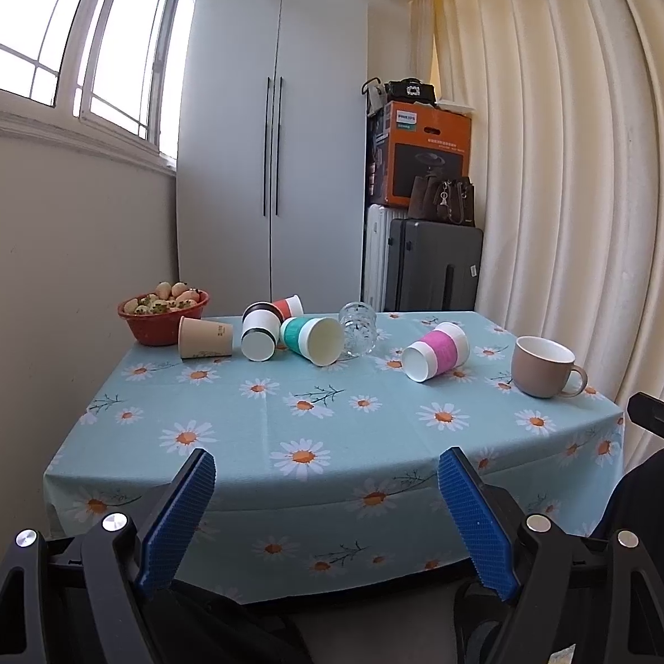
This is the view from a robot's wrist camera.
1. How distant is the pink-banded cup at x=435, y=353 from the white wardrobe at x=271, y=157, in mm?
approx. 1535 mm
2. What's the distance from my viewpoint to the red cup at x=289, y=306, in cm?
approx. 60.8 cm
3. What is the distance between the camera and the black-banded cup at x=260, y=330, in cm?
approx. 51.5 cm
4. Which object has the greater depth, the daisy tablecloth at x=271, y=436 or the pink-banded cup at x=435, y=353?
the pink-banded cup
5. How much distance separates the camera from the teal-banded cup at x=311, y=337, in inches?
approx. 19.7 in
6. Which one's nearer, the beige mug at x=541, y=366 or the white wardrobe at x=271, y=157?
the beige mug
